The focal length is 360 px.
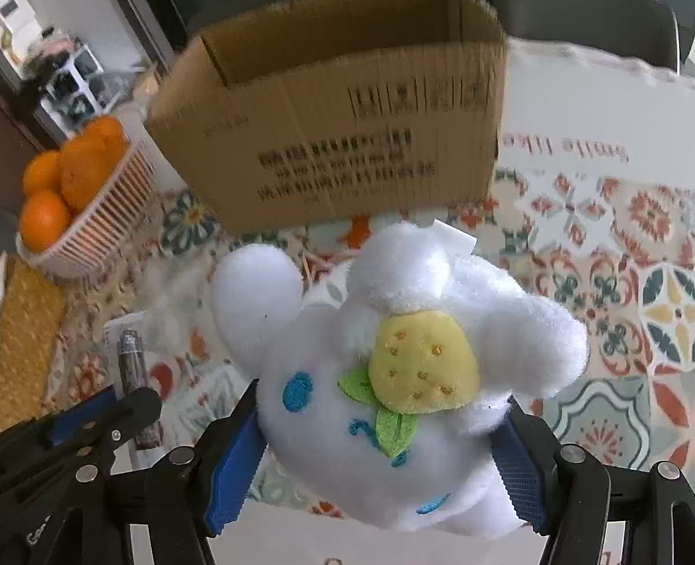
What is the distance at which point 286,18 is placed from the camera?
0.250 m

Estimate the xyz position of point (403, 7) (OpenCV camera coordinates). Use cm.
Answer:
(4.3, -24.0, 24.1)

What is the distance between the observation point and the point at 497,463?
0.088 meters

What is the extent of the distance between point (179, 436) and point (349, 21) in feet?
1.246

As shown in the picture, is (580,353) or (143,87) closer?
(580,353)

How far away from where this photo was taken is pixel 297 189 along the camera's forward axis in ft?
0.854

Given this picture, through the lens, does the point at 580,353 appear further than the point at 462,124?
No

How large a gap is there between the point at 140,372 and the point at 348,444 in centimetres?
13.8

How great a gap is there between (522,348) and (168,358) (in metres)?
0.294

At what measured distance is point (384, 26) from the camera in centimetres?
25.9

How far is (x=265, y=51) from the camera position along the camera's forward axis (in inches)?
11.02

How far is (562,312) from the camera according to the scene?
7.3 centimetres

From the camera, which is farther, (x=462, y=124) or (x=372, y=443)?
(x=462, y=124)

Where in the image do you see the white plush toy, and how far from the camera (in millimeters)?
(399,384), 79 millimeters

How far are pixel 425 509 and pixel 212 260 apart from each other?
0.951 ft

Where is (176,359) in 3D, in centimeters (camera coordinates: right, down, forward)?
(-14.9, 6.6, 28.0)

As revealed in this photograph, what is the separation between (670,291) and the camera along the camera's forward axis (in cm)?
20.5

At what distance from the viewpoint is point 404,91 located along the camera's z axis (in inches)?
7.13

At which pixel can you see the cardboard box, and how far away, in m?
(346, 146), 0.221 m
